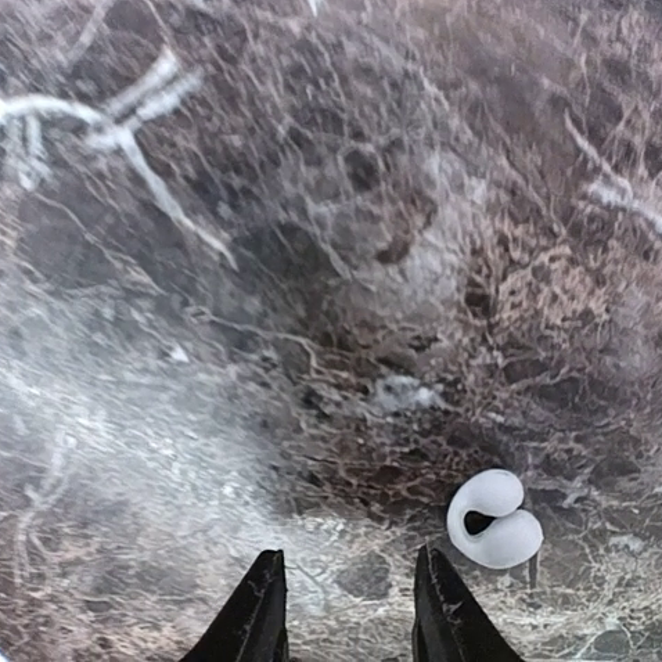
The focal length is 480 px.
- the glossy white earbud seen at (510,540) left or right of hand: right
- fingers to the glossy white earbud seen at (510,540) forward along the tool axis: 0.013 metres
